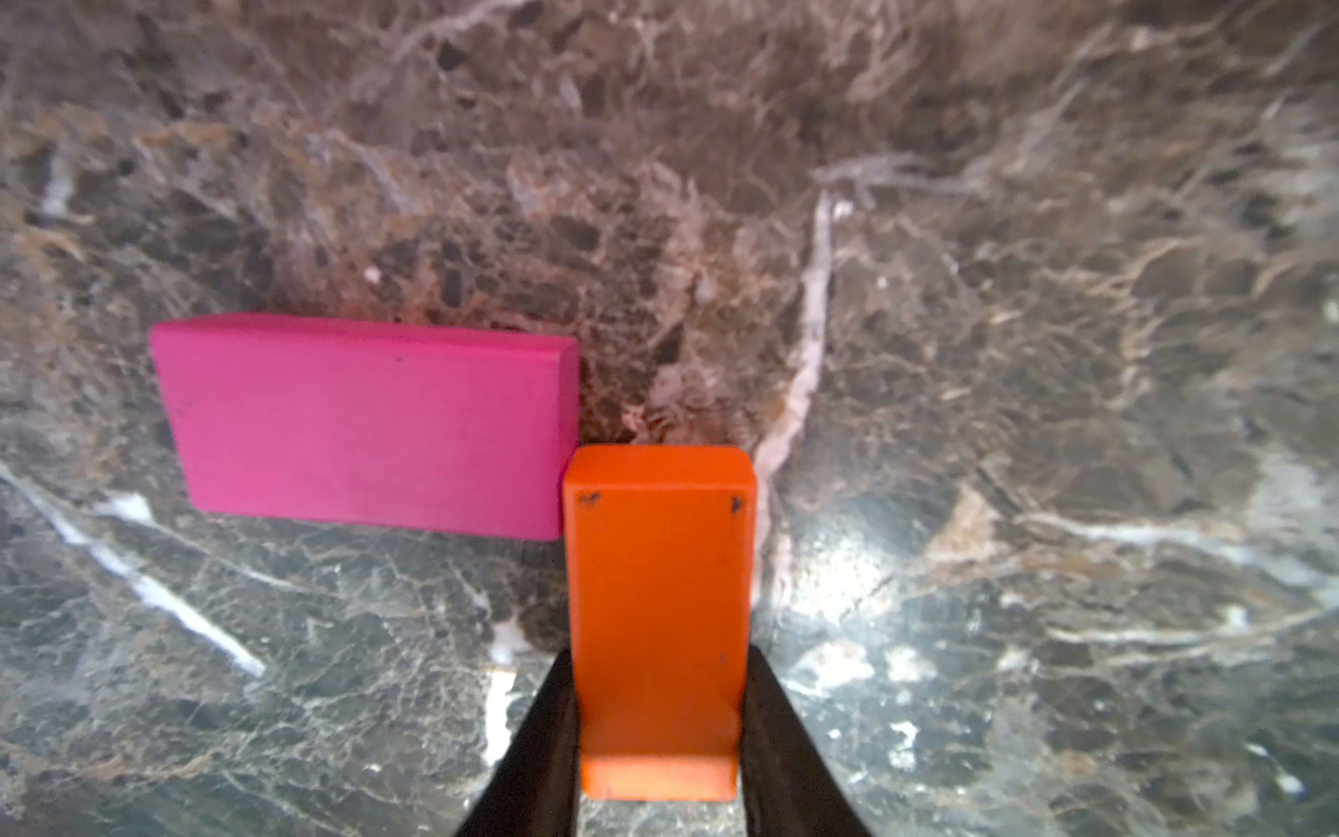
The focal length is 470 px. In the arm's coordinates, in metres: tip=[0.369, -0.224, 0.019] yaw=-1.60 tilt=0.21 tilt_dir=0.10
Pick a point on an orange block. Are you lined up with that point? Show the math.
Orange block: at (657, 507)
Where the gripper would land: (658, 671)
Gap right in the image ≈ 0.001 m
Gap up in the image ≈ 0.042 m
Image right, in the arm's axes = (cos(yaw), sin(yaw)) = (cos(-1.60), sin(-1.60)) = (-0.029, -1.000)
Image up, in the arm's axes = (-sin(yaw), cos(yaw)) = (1.000, -0.029)
Move = gap right × image right + gap up × image up = 0.001 × (-0.029, -1.000) + 0.042 × (1.000, -0.029) = (0.042, -0.002) m
New position = tip + move = (0.369, -0.224) + (0.042, -0.002) = (0.411, -0.226) m
Length of the move = √(0.042² + (-0.002)²) = 0.042 m
Lined up (within 0.02 m)? 0.042 ≥ 0.02, so no
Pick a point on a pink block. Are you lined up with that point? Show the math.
Pink block: at (332, 420)
Where the gripper would land: (658, 671)
Gap right in the image ≈ -0.048 m
Gap up in the image ≈ 0.054 m
Image right, in the arm's axes = (cos(yaw), sin(yaw)) = (cos(-1.60), sin(-1.60)) = (-0.029, -1.000)
Image up, in the arm's axes = (-sin(yaw), cos(yaw)) = (1.000, -0.029)
Move = gap right × image right + gap up × image up = -0.048 × (-0.029, -1.000) + 0.054 × (1.000, -0.029) = (0.055, 0.046) m
New position = tip + move = (0.369, -0.224) + (0.055, 0.046) = (0.424, -0.178) m
Length of the move = √(0.055² + 0.046²) = 0.072 m
Lined up (within 0.02 m)? 0.072 ≥ 0.02, so no
